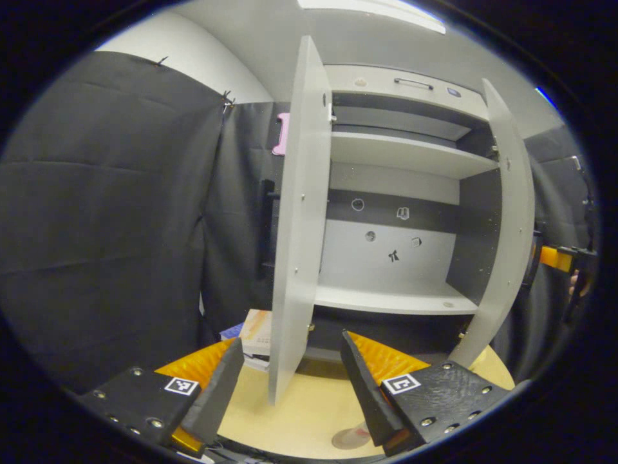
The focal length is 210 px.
1. What distance is the spot at (262,122) from the camera at?
0.987 meters.
2. I want to know how far the spot at (418,196) is from the camera.
0.682 meters.
3. Is it the case that the spot at (279,231) lies farther from the camera than the spot at (206,366)?
Yes.
4. Is the distance from the camera to the spot at (168,194) greater than the distance to the spot at (194,361)?
Yes.
5. Based on this photo, what's the distance between the spot at (206,366) and the spot at (279,231)?
0.165 meters.
